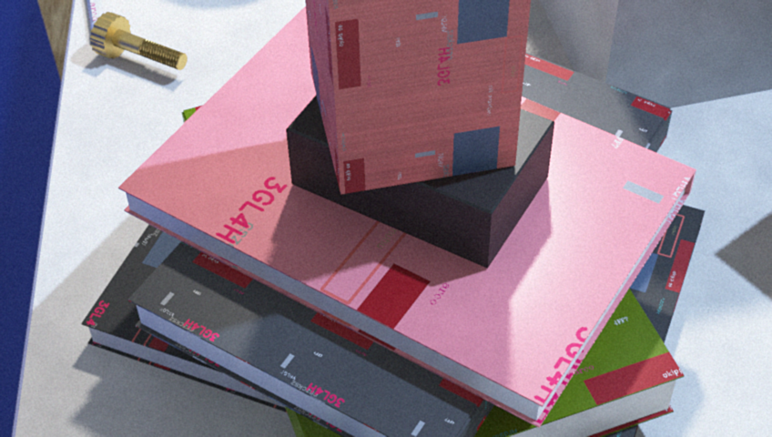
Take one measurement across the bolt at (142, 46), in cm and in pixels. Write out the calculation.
True size ≈ 5.5 cm
Edges: (92, 28), (186, 62)
Apparent size = √((186 - 92)² + (62 - 28)²) = 100 px
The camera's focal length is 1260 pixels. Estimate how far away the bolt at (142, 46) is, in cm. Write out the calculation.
Distance from the camera = focal length × true size / apparent size = 1260 × 5.5 / 100 = 69.3 cm
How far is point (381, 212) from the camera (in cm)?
50.3
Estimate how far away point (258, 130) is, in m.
0.54
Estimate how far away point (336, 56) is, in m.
0.42
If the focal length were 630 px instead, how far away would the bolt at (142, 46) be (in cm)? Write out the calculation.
Distance from the camera = focal length × true size / apparent size = 630 × 5.5 / 100 = 34.6 cm
